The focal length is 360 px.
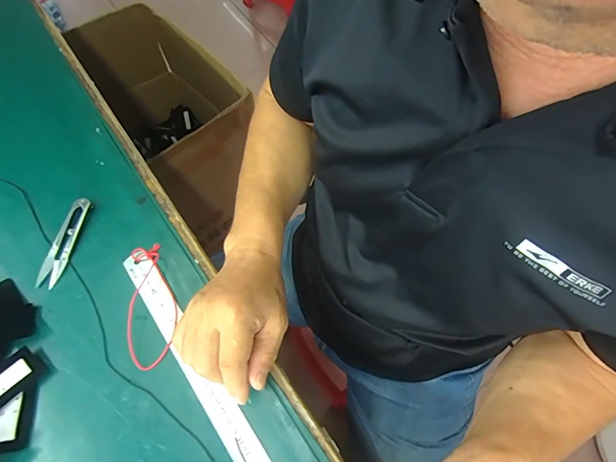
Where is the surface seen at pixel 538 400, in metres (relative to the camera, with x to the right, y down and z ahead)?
(0.199, 0.146, 0.311)

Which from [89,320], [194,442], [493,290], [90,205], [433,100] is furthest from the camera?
[90,205]

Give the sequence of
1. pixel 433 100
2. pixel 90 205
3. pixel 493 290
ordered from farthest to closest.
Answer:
pixel 90 205
pixel 493 290
pixel 433 100

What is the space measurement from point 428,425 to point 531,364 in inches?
9.11

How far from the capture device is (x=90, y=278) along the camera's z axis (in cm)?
38.6

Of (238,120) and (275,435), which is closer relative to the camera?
(275,435)

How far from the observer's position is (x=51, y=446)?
31.8 cm

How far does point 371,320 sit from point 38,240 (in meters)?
0.384

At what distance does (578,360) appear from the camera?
1.048 ft

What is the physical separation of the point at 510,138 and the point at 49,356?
16.74 inches

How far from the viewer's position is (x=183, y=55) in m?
1.079

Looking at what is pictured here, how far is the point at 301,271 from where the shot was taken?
1.664ft

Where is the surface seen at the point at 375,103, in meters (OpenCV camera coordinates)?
(0.045, -0.085, 0.240)

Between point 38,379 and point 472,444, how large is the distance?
38.8 centimetres

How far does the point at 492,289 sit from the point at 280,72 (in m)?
0.308

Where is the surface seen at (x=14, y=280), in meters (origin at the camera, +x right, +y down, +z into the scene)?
(-0.306, 0.052, 0.377)

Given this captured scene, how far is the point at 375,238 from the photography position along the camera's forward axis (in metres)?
0.337

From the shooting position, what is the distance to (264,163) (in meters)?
0.410

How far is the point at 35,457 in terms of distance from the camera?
1.027ft

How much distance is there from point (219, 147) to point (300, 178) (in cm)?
44.3

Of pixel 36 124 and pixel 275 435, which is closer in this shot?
pixel 275 435

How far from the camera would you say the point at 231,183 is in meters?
0.969
